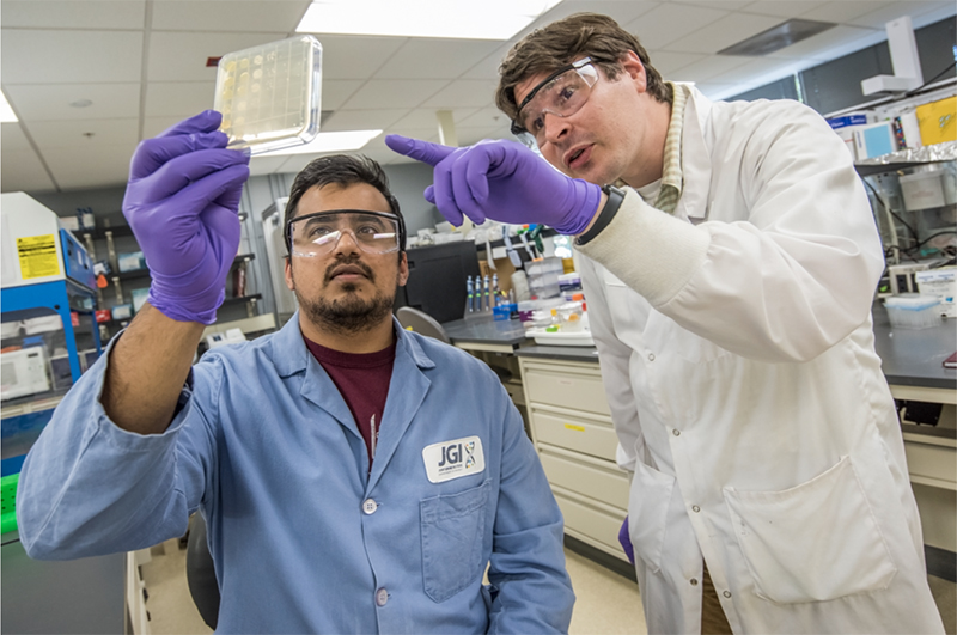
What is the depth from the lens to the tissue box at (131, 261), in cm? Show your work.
Opposite edges: (117, 263), (144, 259)
Physical size across the line of sight ≈ 29.2 cm
Apparent size = √((144 − 117)² + (263 − 259)²) = 27 px
Focal length ≈ 560 px
Depth = focal length × physical size / apparent size = 560 × 29.2 / 27 = 605.6 cm
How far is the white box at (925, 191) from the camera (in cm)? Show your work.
Opposite edges: (902, 194), (943, 187)
Physical size across the line of sight ≈ 20.2 cm
Apparent size = √((943 − 902)² + (194 − 187)²) = 42 px
Depth = focal length × physical size / apparent size = 560 × 20.2 / 42 = 269.3 cm
